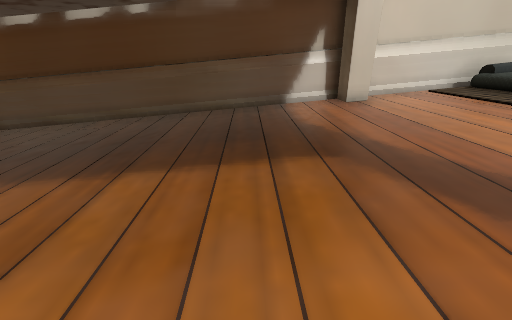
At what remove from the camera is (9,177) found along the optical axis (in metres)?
0.239

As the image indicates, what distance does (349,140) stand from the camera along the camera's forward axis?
253 mm

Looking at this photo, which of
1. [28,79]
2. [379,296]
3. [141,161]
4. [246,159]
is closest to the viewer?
[379,296]

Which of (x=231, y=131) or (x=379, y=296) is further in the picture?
(x=231, y=131)

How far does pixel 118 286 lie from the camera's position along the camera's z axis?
0.344ft

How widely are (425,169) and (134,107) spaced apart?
57.2 cm

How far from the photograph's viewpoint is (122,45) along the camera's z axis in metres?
0.441

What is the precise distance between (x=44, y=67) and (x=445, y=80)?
0.965 metres

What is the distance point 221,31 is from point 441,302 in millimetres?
520

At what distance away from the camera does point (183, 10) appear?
1.368ft

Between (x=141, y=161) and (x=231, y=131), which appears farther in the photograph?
(x=231, y=131)

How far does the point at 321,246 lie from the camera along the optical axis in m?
0.116

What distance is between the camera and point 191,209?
0.156 metres

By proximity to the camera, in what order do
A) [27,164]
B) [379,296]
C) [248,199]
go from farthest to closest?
[27,164] > [248,199] > [379,296]

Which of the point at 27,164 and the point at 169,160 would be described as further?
the point at 27,164

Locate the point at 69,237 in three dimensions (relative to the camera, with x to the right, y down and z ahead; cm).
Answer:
(-13.4, 5.6, 14.0)

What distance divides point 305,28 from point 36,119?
2.266 feet

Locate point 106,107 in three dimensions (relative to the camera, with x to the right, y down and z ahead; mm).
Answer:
(-372, -131, 487)

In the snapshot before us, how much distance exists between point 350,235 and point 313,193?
46 mm

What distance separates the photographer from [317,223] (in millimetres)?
132

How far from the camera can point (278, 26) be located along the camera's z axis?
437mm

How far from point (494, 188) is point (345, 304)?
6.27 inches

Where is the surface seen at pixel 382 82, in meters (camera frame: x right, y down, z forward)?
(0.315, -0.193, 0.487)
